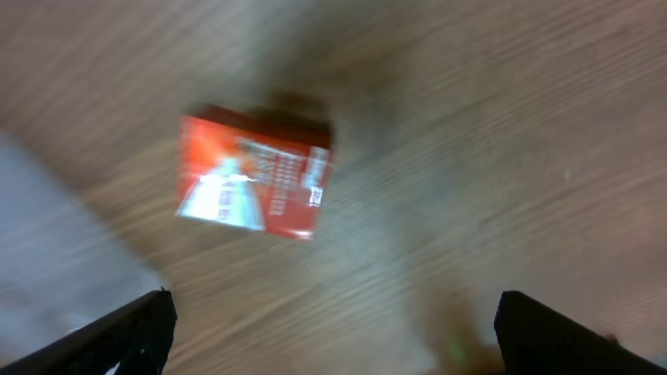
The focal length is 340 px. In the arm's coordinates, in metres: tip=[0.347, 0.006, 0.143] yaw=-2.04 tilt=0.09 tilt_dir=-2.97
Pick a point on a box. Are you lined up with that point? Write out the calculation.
Box: at (255, 161)
Spot straight below the gripper: (321, 150)
Gap right in the picture: about -0.038 m
Gap up in the picture: about -0.007 m
Picture right, in the arm's axes = (cos(yaw), sin(yaw)) = (cos(-2.04), sin(-2.04)) = (-0.452, -0.892)
Picture up, in the arm's axes = (-sin(yaw), cos(yaw)) = (0.892, -0.452)
Move = gap right * picture right + gap up * picture up = -0.038 * (-0.452, -0.892) + (-0.007) * (0.892, -0.452) = (0.011, 0.037) m
Target = tip + move = (0.347, 0.006) + (0.011, 0.037) = (0.358, 0.043) m
Distance to move = sqrt(0.011^2 + 0.037^2) = 0.039 m
Lined up (within 0.02 m)? 0.039 >= 0.02, so no
